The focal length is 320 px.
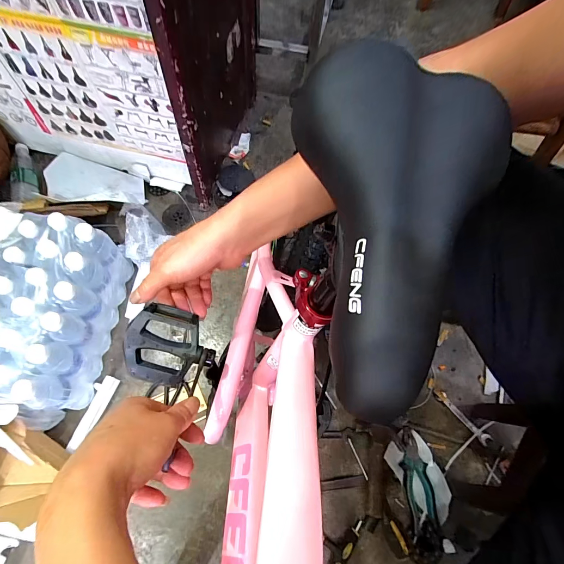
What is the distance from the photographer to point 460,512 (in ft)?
2.206

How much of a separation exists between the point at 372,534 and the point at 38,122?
4.014 ft

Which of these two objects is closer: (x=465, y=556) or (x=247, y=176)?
(x=465, y=556)

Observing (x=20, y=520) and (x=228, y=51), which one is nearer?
(x=20, y=520)

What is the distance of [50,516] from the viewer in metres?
0.152

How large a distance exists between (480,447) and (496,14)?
70.76 inches

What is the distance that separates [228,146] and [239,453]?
2.949 ft

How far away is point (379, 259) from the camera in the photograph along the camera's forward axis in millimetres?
176

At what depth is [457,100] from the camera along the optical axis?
0.223m

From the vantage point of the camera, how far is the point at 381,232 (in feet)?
0.596

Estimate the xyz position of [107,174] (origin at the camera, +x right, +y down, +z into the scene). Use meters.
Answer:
(-0.491, -0.297, 0.867)

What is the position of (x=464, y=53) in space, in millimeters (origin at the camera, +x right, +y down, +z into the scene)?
(140, -177, 281)

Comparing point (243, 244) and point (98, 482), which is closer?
point (98, 482)

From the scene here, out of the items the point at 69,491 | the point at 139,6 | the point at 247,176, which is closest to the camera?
the point at 69,491

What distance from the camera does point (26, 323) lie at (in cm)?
51.8

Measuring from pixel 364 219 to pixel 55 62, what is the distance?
767 mm

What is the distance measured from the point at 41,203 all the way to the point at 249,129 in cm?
64.9

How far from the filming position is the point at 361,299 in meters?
0.170

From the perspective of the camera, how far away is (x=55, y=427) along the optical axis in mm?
622

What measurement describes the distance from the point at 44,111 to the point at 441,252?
950 mm

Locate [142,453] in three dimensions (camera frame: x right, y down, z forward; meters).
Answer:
(-0.098, 0.121, 0.204)

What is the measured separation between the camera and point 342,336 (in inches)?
6.65

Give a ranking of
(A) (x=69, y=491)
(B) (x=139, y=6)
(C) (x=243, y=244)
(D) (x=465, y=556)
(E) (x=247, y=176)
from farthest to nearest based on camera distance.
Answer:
(E) (x=247, y=176)
(D) (x=465, y=556)
(B) (x=139, y=6)
(C) (x=243, y=244)
(A) (x=69, y=491)
